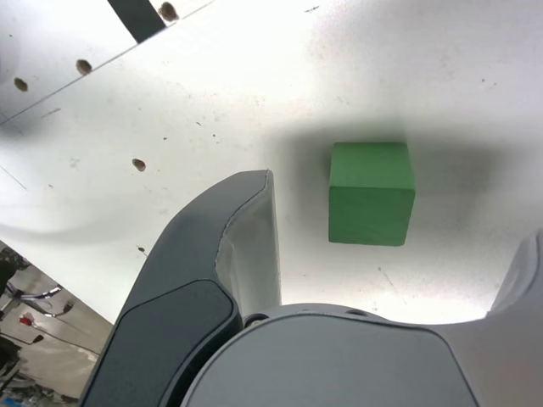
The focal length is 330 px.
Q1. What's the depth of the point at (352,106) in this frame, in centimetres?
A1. around 17.0 cm

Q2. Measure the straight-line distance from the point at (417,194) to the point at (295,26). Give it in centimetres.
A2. around 11.8 cm

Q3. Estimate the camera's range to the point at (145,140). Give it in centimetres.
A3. around 21.1 cm

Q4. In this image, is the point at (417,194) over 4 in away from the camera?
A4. yes

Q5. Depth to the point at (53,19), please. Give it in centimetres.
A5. around 16.9 cm

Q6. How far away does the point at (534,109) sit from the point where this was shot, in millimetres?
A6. around 153 mm

